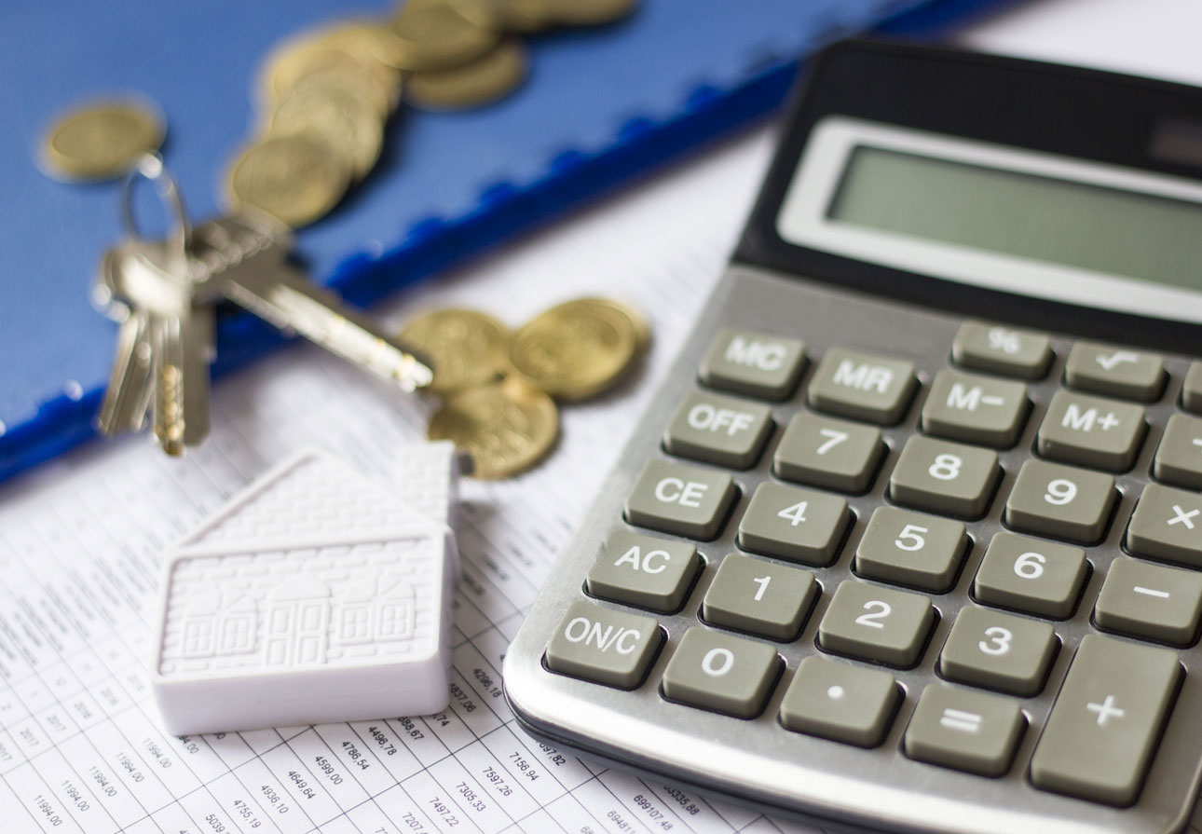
Physically, the metal key seen at (x=293, y=297) is about 0.050 m in length.
Out of the calculator button seen at (x=1106, y=721) and the metal key seen at (x=293, y=297), the one further from the camera is the metal key.
Edge to edge, the calculator button seen at (x=1106, y=721) spans 0.015 m.
The breadth of the set of keys seen at (x=186, y=304) is about 0.059 m.
